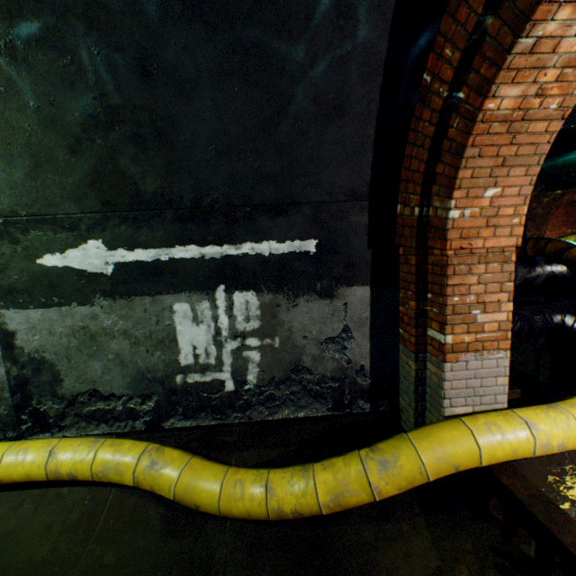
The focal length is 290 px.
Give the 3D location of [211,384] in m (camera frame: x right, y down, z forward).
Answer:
(-0.90, 1.15, 3.41)

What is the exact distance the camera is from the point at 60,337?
3227mm

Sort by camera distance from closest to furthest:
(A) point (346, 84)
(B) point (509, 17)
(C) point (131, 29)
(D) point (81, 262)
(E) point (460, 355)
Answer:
(B) point (509, 17)
(C) point (131, 29)
(A) point (346, 84)
(E) point (460, 355)
(D) point (81, 262)

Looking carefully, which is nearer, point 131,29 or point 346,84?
point 131,29

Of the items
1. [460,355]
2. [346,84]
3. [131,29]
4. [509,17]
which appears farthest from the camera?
[460,355]

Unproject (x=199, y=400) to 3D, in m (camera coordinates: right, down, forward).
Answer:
(-1.06, 1.35, 3.43)

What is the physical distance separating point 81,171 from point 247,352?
8.15 feet

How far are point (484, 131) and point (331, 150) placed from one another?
1253 millimetres

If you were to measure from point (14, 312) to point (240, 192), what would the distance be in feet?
9.22

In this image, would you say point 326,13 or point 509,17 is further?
point 326,13

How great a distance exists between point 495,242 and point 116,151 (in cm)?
359

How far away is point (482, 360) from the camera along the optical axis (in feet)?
9.18

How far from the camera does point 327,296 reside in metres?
3.32

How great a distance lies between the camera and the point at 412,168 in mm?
2777

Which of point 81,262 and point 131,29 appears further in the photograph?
point 81,262

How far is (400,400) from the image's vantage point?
344 centimetres

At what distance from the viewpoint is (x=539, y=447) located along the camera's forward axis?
2.51 metres

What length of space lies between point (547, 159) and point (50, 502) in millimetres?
10813

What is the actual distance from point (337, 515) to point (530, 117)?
3.77 meters

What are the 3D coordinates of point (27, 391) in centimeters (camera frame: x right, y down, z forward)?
(-299, 119, 330)

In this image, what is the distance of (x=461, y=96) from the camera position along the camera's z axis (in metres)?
2.23

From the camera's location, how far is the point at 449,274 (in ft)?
8.73

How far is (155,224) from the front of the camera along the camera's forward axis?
303 cm
